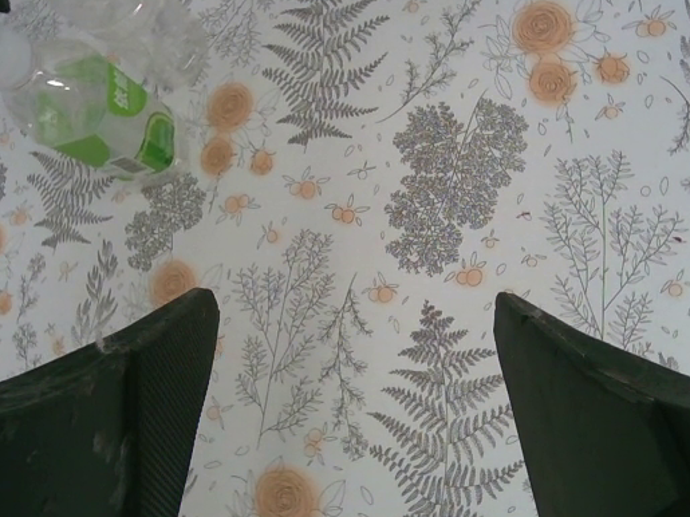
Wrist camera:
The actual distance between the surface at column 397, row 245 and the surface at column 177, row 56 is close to 0.228 metres.
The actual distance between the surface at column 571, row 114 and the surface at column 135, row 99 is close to 0.289 metres.
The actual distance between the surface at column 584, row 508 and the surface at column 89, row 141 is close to 0.328 metres.
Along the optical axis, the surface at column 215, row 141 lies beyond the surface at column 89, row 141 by 0.087 metres.
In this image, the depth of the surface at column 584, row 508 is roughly 0.088 metres.
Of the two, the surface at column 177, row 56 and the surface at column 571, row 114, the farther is the surface at column 177, row 56.
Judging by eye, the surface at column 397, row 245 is 0.360 metres from the camera.
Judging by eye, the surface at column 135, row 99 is 0.344 metres from the camera.
